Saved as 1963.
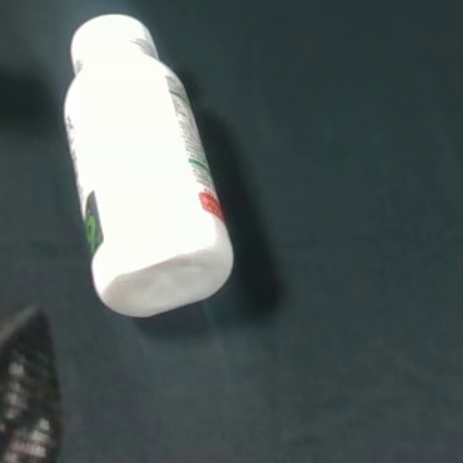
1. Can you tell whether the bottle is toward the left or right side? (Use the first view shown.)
left
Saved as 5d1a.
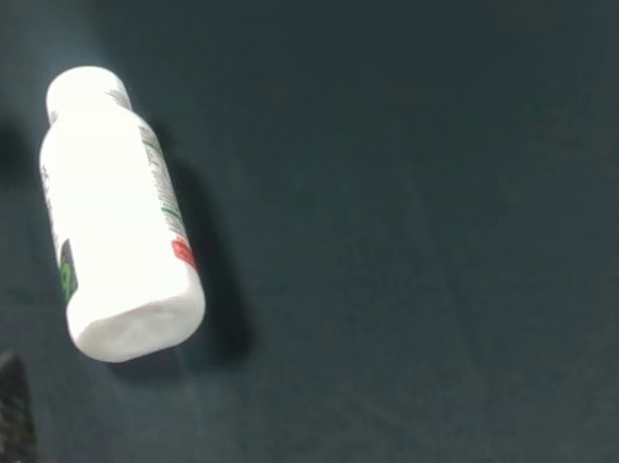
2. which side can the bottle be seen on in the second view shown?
left
